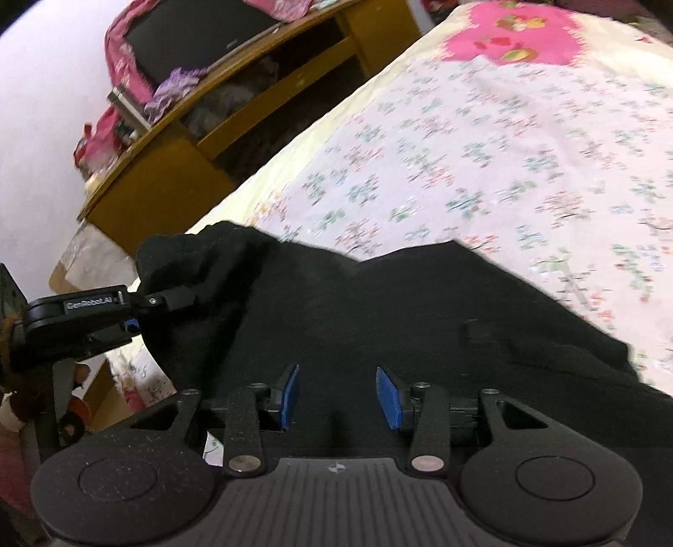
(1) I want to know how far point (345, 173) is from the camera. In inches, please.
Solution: 15.5 inches
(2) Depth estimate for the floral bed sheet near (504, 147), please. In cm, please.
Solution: 29.7 centimetres
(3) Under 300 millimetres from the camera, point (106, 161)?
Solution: no
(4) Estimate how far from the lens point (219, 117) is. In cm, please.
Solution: 73.7 centimetres
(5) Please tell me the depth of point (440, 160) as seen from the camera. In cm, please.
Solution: 33.2 centimetres
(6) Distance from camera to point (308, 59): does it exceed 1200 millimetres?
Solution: no
